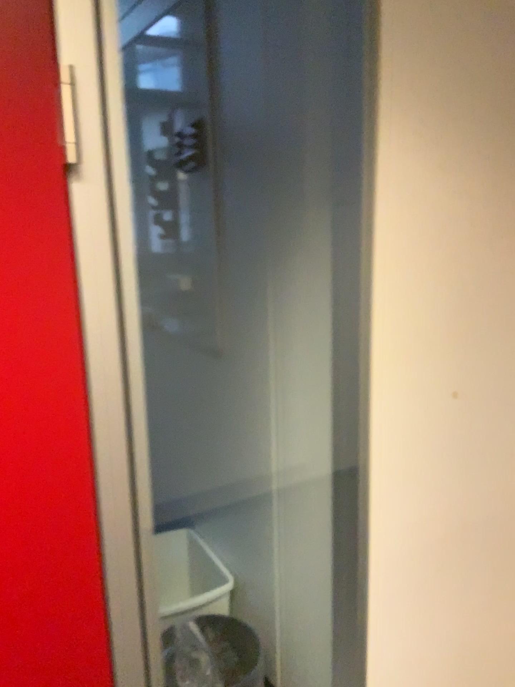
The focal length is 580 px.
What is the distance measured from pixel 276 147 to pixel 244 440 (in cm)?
82

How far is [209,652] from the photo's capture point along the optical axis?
1.64 metres

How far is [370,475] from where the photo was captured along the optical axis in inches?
45.2

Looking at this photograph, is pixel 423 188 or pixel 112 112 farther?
pixel 423 188

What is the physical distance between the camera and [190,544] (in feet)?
6.98

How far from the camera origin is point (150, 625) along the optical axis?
953 millimetres

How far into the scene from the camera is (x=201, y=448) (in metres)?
1.98

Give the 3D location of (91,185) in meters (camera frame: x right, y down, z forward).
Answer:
(-0.22, -0.20, 0.78)

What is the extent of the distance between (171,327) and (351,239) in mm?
1096

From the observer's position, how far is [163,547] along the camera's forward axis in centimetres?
219

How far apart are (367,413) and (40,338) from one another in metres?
0.62

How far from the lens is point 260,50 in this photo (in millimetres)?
1361

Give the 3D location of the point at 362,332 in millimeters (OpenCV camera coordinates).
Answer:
(197, -6, 1081)

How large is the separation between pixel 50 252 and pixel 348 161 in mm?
557

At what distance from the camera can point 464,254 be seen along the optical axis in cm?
118

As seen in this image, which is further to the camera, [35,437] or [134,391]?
[134,391]

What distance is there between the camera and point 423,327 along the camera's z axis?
115cm

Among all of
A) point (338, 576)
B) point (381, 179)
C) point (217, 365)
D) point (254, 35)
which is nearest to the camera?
point (381, 179)

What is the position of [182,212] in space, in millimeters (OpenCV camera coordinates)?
(-231, -387, 1810)

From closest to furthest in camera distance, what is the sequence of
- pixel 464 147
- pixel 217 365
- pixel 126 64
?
pixel 464 147 → pixel 217 365 → pixel 126 64

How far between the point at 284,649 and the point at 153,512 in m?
0.90

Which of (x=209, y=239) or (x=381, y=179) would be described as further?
(x=209, y=239)

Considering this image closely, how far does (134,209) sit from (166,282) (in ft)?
1.11
